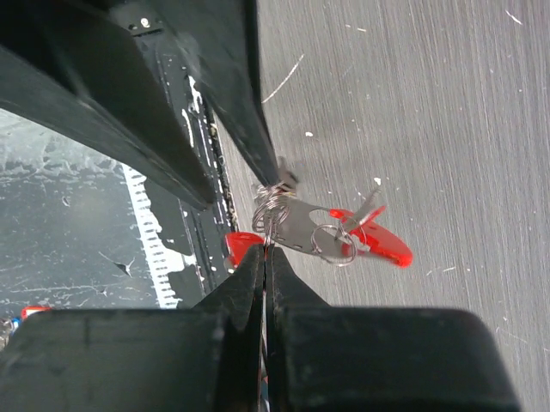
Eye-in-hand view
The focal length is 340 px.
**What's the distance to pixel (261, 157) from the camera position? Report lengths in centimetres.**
I'd say 11.1 cm.

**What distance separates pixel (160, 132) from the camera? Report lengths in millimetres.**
Around 108 mm.

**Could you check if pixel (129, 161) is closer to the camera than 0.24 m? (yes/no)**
yes

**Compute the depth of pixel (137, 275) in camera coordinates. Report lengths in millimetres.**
479 mm from the camera.

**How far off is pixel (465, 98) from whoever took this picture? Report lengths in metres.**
I'd say 0.408 m.

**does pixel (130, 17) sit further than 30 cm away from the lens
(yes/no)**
yes

